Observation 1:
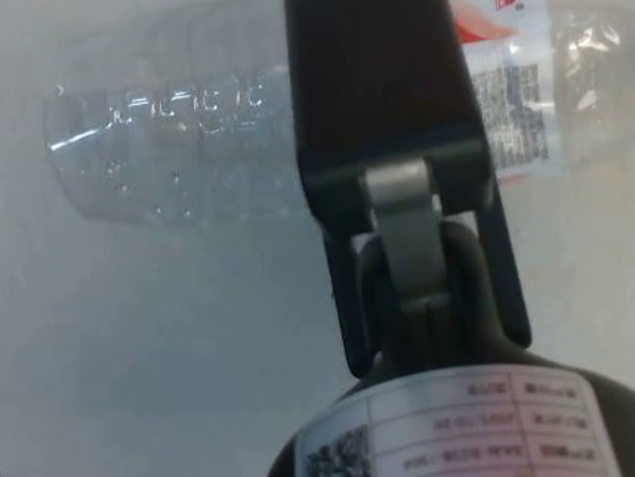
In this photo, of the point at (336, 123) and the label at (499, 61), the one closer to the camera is the point at (336, 123).
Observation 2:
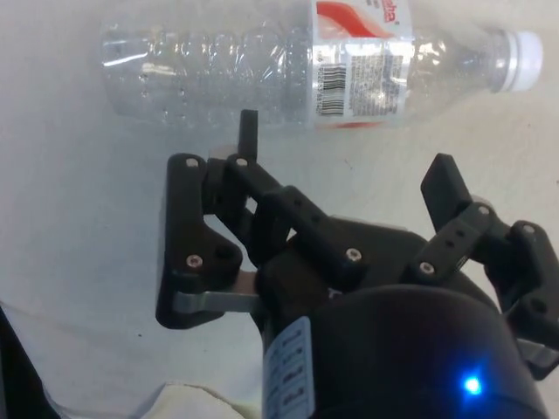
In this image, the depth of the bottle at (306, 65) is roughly 261 millimeters.
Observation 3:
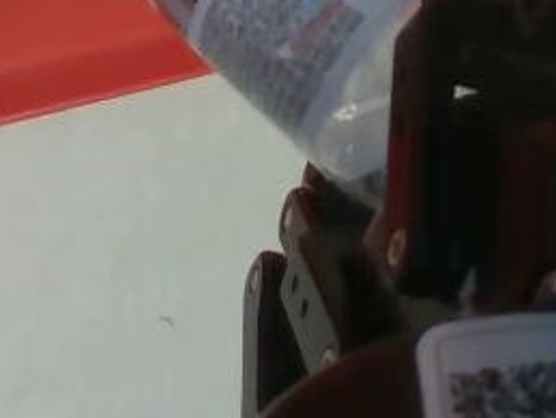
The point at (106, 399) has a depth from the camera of 587 millimeters.
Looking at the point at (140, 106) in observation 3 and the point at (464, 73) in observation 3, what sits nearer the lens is the point at (464, 73) in observation 3.
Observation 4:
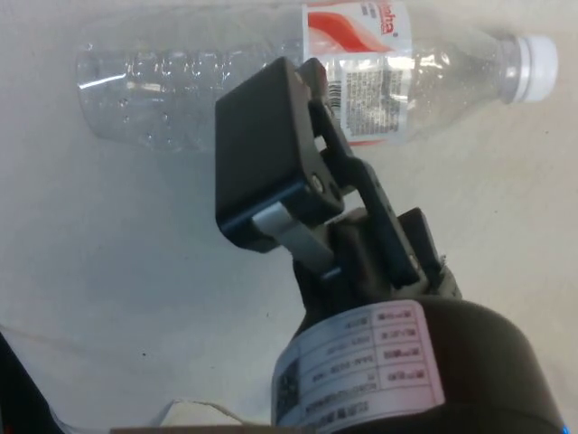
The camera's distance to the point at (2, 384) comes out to 552 millimeters.
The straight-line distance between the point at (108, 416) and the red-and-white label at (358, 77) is 498 millimeters.
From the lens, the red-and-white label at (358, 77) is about 244 millimeters away.
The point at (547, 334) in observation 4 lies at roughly 480 millimeters from the camera.
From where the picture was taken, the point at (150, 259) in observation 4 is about 421 millimeters away.
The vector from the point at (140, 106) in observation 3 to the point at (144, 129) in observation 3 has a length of 13 millimeters.
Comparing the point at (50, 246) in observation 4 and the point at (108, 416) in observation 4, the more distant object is the point at (108, 416) in observation 4.
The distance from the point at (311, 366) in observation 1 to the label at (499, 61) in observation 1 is 222 millimeters.
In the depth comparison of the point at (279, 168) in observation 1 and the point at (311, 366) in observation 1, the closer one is the point at (279, 168) in observation 1.
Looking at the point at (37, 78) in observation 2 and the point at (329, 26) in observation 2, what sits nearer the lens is the point at (329, 26) in observation 2.
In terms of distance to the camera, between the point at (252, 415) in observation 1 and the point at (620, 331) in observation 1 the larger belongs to the point at (252, 415) in observation 1.
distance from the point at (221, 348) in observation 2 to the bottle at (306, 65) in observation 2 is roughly 344 millimeters
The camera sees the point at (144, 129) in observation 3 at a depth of 468 millimeters.
